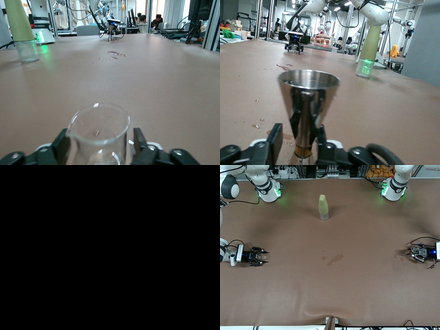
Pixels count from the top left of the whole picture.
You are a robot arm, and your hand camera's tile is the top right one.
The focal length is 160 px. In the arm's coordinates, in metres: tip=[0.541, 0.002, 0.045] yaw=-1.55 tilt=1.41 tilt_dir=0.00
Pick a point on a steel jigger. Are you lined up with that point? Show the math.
Steel jigger: pixel (308, 108)
Going straight down, the gripper lands at: (299, 137)
Gap right in the image ≈ 0.002 m
Gap up in the image ≈ -0.039 m (measured parallel to the ground, though from here the point appears above the landing spot)
Image right, in the arm's axes = (cos(yaw), sin(yaw)) = (cos(-1.55), sin(-1.55)) = (0.021, -1.000)
Image up, in the arm's axes = (-sin(yaw), cos(yaw)) = (1.000, 0.021)
Move = gap right · image right + gap up · image up = 0.002 · (0.021, -1.000) + (-0.039) · (1.000, 0.021) = (-0.039, -0.003) m
New position = tip + move = (0.541, 0.002) + (-0.039, -0.003) = (0.502, -0.001) m
Distance to move = √((-0.039)² + (-0.003)²) = 0.039 m
Lined up (within 0.02 m)? 0.039 ≥ 0.02, so no
